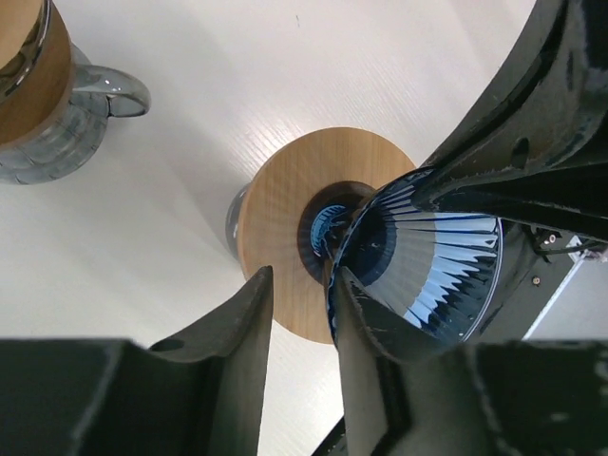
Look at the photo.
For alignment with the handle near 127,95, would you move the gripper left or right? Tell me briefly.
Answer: Relative to the gripper, the handle near 127,95 is on the left.
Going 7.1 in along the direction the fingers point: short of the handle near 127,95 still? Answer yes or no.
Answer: no
